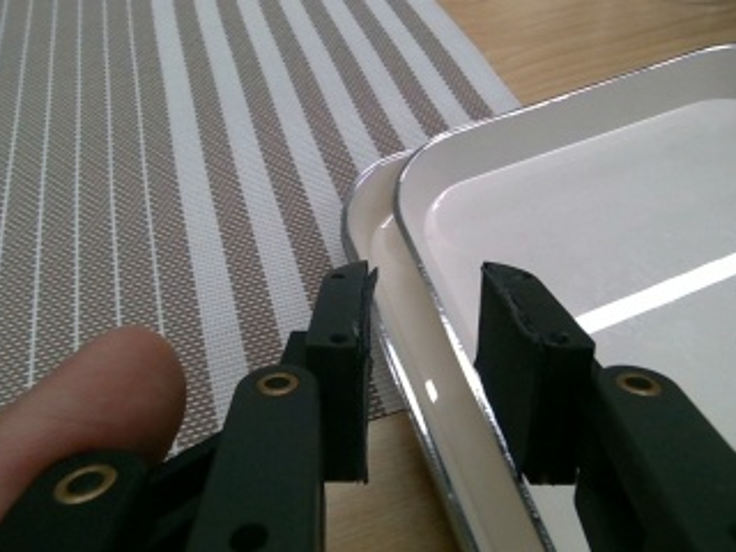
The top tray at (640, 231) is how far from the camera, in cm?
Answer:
16.9 cm.
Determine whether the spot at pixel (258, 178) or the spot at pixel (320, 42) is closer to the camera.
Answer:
The spot at pixel (258, 178).
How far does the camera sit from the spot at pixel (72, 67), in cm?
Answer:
24.1 cm.
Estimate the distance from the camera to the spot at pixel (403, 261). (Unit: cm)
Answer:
14.8 cm.
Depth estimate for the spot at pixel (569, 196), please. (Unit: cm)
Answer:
17.7 cm.
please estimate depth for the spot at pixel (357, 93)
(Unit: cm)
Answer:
22.7 cm.
